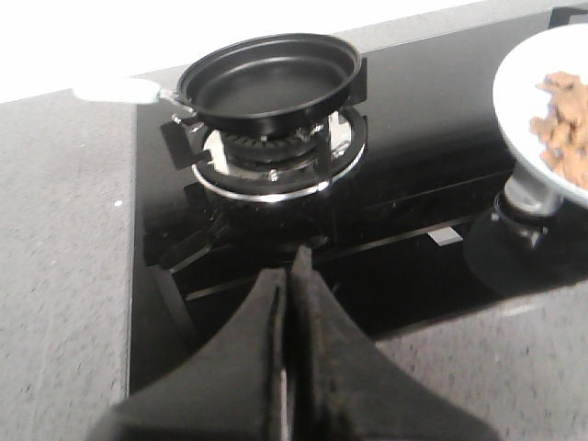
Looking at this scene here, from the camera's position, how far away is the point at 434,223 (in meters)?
0.36

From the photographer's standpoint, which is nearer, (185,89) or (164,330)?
(164,330)

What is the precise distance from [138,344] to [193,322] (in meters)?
0.04

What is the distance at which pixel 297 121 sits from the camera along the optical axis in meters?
0.36

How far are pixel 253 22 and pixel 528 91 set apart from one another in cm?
43.2

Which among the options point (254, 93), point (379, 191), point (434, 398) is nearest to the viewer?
point (434, 398)

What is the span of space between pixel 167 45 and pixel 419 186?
17.16 inches

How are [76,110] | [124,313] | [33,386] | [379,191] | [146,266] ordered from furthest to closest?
[76,110]
[379,191]
[146,266]
[124,313]
[33,386]

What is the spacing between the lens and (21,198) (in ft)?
1.50

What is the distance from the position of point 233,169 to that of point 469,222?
21.2 cm

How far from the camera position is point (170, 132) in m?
0.40

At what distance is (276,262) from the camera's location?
13.68 inches

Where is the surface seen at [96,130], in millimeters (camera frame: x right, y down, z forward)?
(-240, -85, 548)

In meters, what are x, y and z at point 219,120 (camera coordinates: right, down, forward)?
(-0.061, -0.064, 0.362)

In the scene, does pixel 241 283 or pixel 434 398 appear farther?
pixel 241 283

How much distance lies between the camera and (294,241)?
361 mm

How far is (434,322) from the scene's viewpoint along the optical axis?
0.29m

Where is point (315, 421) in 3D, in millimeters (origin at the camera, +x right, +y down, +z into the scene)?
(3, 34, 70)

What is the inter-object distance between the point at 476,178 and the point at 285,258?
0.18m

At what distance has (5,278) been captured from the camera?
37.4 centimetres

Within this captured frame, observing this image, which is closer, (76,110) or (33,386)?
(33,386)

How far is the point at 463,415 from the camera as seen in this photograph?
60 mm

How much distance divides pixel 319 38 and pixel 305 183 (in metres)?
0.16
